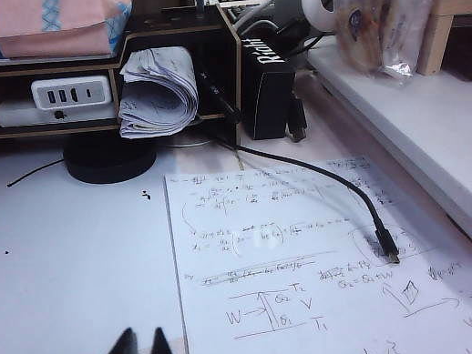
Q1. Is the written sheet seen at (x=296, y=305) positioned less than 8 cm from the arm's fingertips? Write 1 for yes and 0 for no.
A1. 0

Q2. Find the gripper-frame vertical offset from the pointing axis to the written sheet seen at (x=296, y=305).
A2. 14.0 cm down

